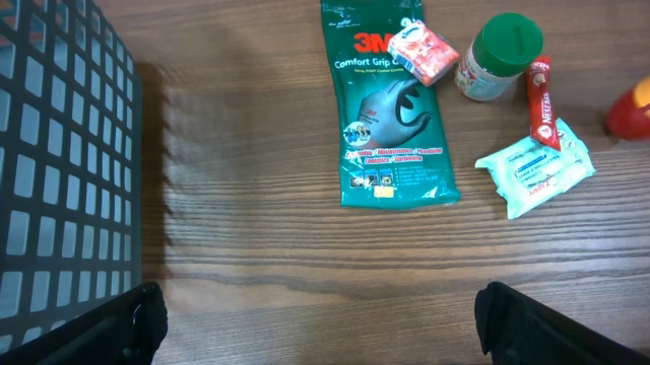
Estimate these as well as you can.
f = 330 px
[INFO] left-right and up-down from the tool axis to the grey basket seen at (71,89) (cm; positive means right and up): -20.6, 2.4
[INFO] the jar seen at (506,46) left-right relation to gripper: right
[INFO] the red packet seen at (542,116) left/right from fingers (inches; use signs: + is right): 9.9
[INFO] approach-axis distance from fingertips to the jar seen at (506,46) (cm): 30.5
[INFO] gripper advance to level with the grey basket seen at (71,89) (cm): 19.9
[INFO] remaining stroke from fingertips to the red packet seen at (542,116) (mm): 304
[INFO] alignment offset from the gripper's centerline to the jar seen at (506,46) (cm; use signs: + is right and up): 19.1, 5.0
